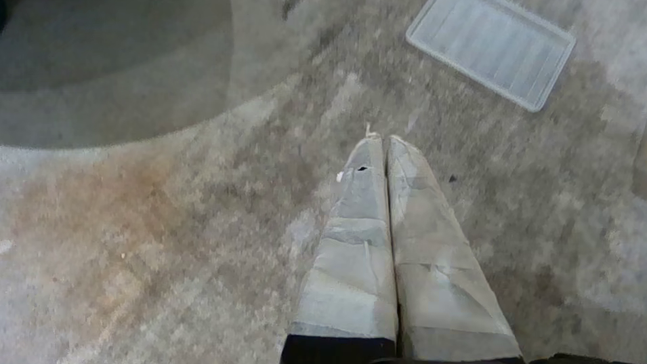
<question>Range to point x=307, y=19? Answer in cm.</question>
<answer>Roughly 77.9cm from the viewpoint.</answer>
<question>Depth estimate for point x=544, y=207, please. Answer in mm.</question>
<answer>Depth: 687mm.</answer>
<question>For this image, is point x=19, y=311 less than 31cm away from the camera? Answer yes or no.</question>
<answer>no</answer>
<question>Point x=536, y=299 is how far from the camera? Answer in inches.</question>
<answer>Around 25.4in.</answer>
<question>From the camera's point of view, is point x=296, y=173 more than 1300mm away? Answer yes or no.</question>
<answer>no</answer>
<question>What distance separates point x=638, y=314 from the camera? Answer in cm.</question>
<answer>It's about 64.3cm away.</answer>
